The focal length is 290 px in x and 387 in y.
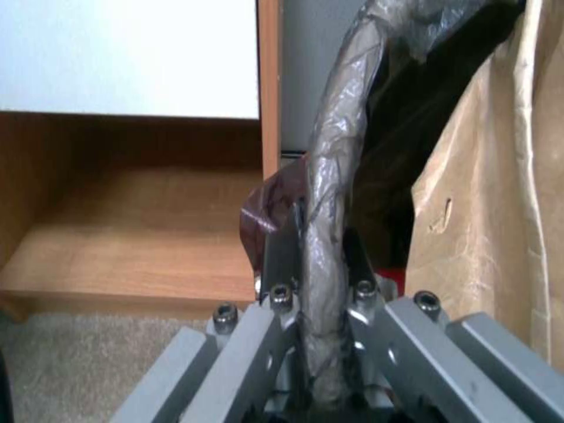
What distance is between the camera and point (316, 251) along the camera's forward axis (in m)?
0.102

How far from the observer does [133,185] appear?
483 millimetres

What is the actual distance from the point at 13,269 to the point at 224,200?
0.289 m

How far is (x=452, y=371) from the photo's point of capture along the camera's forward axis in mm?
70

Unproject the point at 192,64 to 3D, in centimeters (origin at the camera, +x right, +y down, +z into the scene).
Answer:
(-6.4, -8.0, 20.6)

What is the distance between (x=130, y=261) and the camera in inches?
15.88

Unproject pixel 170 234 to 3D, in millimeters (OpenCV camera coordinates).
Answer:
(-166, 22, 430)

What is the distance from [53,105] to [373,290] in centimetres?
25.4

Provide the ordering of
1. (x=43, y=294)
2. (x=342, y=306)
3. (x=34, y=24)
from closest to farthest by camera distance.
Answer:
(x=342, y=306) → (x=34, y=24) → (x=43, y=294)

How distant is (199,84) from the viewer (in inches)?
8.38

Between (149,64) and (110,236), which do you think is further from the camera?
(110,236)

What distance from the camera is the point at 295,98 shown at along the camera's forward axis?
540mm

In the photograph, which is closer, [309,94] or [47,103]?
[47,103]

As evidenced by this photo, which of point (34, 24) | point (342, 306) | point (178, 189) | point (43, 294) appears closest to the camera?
point (342, 306)

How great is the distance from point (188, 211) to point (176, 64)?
272 mm

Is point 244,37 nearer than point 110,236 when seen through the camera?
Yes

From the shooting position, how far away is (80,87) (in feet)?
0.703

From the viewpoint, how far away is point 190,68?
0.679ft

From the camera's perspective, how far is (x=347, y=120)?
105 millimetres

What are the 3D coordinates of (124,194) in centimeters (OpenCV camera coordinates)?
(-25.8, -2.5, 47.2)

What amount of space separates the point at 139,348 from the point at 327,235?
15.42 inches

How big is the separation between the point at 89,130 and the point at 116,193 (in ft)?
0.483

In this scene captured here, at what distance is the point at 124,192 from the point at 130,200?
1.9cm
